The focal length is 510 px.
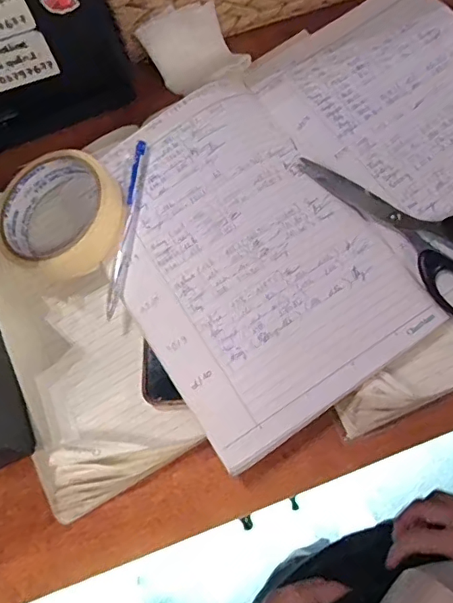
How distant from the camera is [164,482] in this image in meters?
0.333

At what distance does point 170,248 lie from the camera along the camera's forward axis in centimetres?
35.6

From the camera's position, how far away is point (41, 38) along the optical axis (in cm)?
35.6

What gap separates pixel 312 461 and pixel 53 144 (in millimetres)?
326

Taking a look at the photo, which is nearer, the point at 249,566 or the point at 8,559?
the point at 8,559

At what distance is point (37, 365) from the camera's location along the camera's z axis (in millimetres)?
360

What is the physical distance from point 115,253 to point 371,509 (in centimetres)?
100.4

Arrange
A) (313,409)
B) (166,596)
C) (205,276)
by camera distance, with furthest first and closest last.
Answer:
1. (166,596)
2. (205,276)
3. (313,409)

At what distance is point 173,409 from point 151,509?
0.062 m

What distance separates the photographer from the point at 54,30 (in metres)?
0.390

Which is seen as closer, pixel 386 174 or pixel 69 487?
pixel 69 487

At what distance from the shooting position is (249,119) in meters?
0.382

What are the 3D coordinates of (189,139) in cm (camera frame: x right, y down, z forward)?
(-2.6, -12.1, 37.6)

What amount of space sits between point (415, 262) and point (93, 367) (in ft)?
0.762

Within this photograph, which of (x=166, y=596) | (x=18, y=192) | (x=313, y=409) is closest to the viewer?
(x=313, y=409)

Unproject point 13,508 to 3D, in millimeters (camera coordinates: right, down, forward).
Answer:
(-133, 130, 338)

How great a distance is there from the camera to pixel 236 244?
1.143 ft

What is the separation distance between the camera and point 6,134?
1.370 ft

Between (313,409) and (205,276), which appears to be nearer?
(313,409)

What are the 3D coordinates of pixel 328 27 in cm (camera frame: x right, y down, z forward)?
(8.5, -22.8, 40.7)

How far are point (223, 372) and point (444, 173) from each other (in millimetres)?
211

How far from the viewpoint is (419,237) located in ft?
1.111
